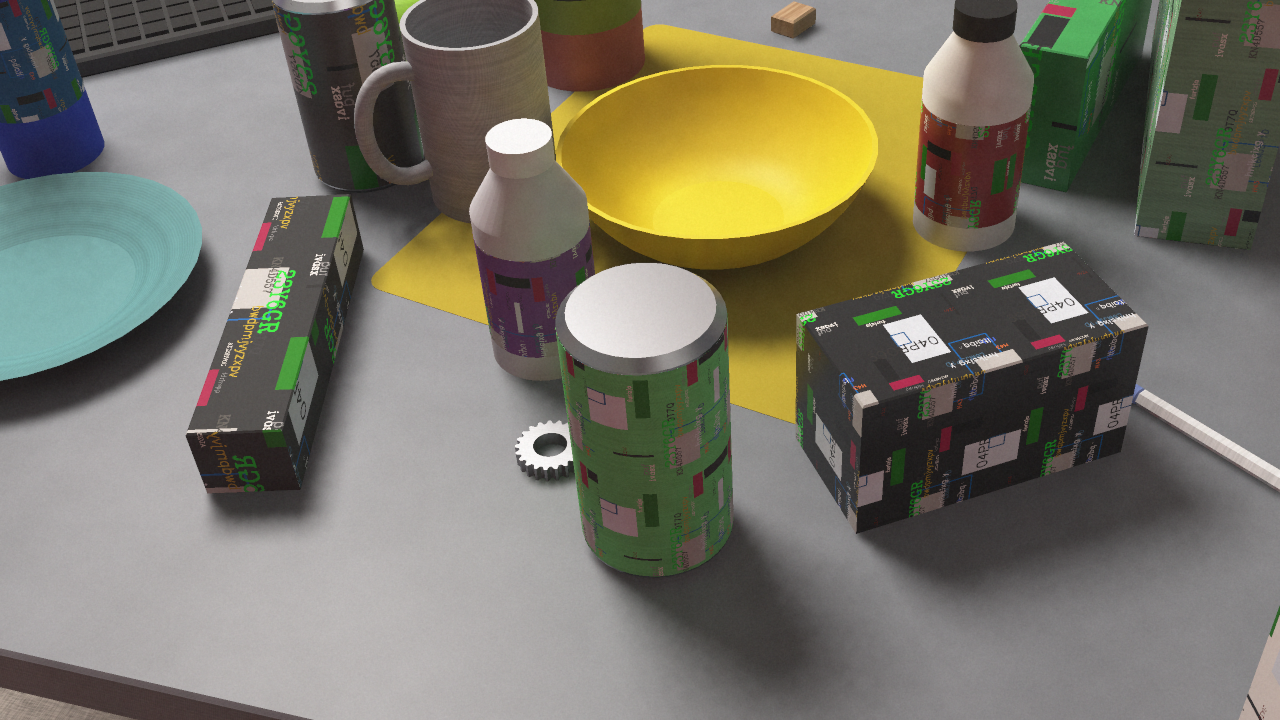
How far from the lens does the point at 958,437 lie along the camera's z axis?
58.8 centimetres

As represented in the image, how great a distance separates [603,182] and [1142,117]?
1.076 feet

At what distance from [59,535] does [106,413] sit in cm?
8.1

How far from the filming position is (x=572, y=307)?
1.774 feet

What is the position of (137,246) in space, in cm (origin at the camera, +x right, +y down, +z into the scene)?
(-28.3, -6.4, 79.4)

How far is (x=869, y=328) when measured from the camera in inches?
23.34

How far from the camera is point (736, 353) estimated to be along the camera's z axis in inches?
27.59

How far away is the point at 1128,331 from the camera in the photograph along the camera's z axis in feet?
1.909

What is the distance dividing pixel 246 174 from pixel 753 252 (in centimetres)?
33.8

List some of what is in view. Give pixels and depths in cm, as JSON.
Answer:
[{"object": "bowl", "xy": [718, 163], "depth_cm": 81.8}, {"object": "block", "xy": [793, 19], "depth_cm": 93.4}]

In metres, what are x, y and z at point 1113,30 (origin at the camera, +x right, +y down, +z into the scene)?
(0.261, -0.182, 0.777)

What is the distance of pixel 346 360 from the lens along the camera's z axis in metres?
0.717

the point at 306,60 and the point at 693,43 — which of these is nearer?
the point at 306,60

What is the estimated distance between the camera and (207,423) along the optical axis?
62.9 centimetres

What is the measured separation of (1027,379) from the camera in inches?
22.81

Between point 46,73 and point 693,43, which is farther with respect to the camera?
point 693,43

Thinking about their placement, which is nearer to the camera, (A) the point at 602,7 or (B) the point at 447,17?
(B) the point at 447,17

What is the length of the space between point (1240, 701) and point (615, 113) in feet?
1.483
